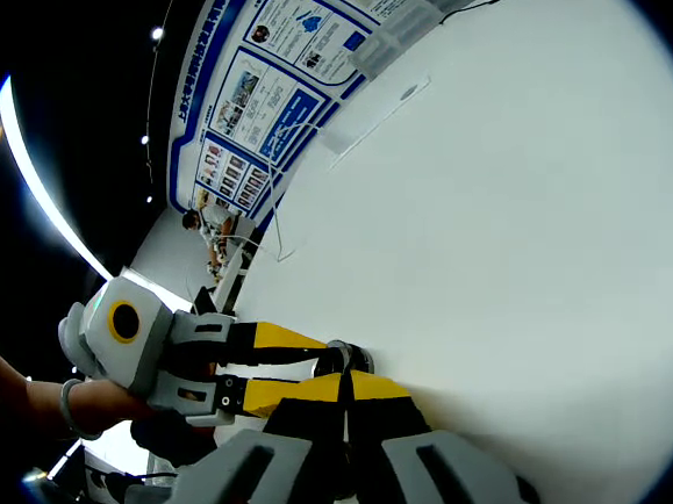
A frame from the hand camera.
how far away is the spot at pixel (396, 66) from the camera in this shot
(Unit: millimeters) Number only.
583
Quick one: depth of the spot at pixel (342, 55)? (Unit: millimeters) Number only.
1520
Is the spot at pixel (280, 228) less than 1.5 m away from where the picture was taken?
yes
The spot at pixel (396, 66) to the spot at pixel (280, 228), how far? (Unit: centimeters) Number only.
61.0
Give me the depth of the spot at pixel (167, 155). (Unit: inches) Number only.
110.6
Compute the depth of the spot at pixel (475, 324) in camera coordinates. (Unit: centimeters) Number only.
9.4
